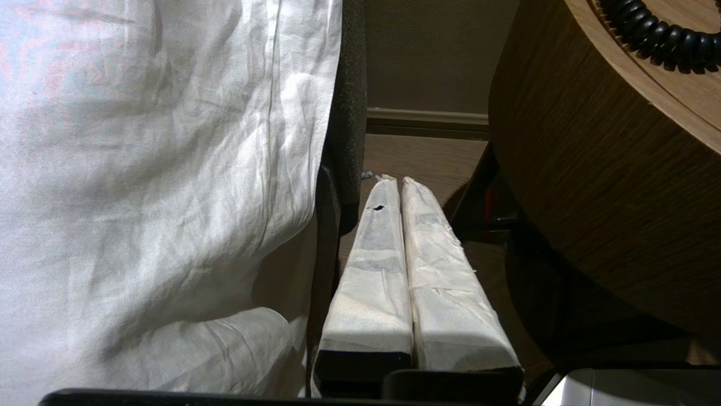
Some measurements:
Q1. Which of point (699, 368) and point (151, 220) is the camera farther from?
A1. Point (699, 368)

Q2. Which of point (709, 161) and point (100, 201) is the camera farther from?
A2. Point (709, 161)

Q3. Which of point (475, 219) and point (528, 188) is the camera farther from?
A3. Point (475, 219)

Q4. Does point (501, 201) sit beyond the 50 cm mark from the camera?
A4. Yep

